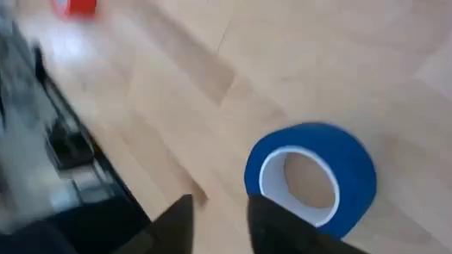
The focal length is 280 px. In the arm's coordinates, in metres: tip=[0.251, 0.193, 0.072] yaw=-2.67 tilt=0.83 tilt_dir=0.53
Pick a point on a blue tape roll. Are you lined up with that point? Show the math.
Blue tape roll: at (313, 139)
Spot straight below the gripper: (313, 152)
Error right in the picture: about 0.006 m
Error up in the picture: about 0.015 m
Picture right, in the arm's axes = (cos(yaw), sin(yaw)) = (cos(-2.67), sin(-2.67)) = (-0.891, -0.454)
Picture up, in the arm's axes = (-sin(yaw), cos(yaw)) = (0.454, -0.891)
Move = error right * picture right + error up * picture up = 0.006 * (-0.891, -0.454) + 0.015 * (0.454, -0.891) = (0.001, -0.016) m
Target = tip + move = (0.251, 0.193) + (0.001, -0.016) = (0.252, 0.177) m
Length of the move = sqrt(0.001^2 + (-0.016)^2) = 0.016 m
Lined up (within 0.02 m)? 0.016 < 0.02, so yes
